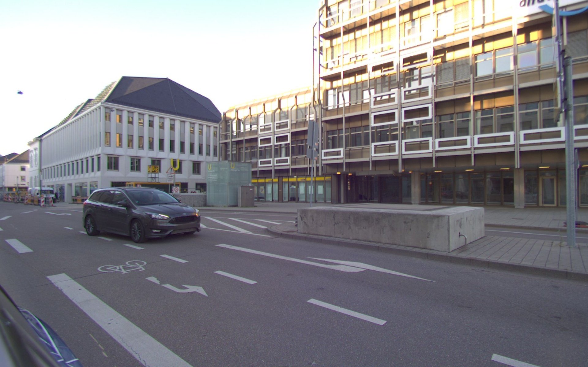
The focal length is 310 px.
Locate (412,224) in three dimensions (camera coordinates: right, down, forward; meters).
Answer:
(2.58, 0.85, 6.37)

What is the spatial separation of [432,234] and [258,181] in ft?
110

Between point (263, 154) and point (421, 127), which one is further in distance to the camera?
point (263, 154)

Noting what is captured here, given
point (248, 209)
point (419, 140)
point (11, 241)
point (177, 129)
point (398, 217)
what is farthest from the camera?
point (177, 129)

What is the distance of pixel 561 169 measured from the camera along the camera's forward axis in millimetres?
24428

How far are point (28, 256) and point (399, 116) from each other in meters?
23.8

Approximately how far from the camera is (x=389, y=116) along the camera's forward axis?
26.0m

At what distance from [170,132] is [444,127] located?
3833 cm

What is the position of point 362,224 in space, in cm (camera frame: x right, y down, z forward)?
(170, 96, 715)

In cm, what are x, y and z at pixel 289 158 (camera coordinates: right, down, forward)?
(-3, -260, 3446)

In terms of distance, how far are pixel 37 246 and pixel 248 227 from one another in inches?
233

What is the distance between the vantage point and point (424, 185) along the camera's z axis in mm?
34070

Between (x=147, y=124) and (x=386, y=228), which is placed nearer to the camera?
(x=386, y=228)

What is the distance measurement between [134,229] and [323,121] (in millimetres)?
23925

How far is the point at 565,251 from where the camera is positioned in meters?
6.19

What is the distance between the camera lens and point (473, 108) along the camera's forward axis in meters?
21.7

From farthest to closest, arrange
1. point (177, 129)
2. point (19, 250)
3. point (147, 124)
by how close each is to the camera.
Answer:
point (177, 129)
point (147, 124)
point (19, 250)

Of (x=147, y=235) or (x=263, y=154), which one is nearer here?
(x=147, y=235)

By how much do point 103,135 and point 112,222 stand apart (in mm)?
38424

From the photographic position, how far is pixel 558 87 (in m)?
7.00

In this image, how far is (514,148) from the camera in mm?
19860

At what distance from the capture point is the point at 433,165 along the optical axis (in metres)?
23.8

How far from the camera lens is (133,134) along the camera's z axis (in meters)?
43.6
